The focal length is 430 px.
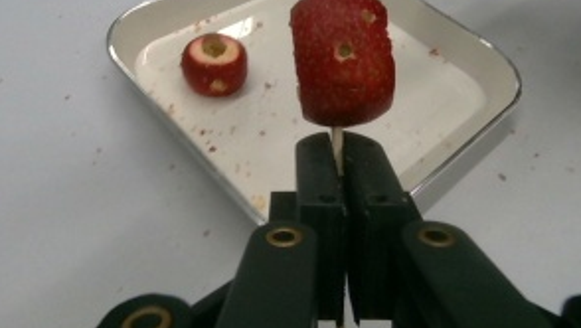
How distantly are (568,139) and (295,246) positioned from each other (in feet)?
0.624

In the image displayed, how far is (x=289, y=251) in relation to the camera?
66mm

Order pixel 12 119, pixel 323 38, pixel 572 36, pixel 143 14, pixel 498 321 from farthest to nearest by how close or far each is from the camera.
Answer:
1. pixel 572 36
2. pixel 143 14
3. pixel 12 119
4. pixel 323 38
5. pixel 498 321

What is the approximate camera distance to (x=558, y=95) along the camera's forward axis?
0.220m

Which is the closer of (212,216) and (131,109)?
(212,216)

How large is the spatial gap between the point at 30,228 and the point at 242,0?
0.505 ft

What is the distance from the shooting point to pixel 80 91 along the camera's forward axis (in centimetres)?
18.9

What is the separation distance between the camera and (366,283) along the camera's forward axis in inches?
2.93

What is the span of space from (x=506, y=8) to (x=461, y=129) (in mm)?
122

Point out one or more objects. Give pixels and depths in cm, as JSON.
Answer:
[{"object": "red fruit", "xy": [344, 58], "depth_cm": 7.3}]

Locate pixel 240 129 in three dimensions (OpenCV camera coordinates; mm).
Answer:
(-21, -15, 182)

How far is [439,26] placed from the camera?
220mm

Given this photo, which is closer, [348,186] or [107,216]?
[348,186]

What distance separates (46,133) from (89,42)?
0.059 meters

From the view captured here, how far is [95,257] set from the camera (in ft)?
0.482

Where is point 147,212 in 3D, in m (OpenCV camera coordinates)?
(-0.053, 0.018, 0.159)

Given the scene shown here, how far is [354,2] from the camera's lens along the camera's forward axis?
0.247 ft

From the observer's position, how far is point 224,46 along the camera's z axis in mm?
187
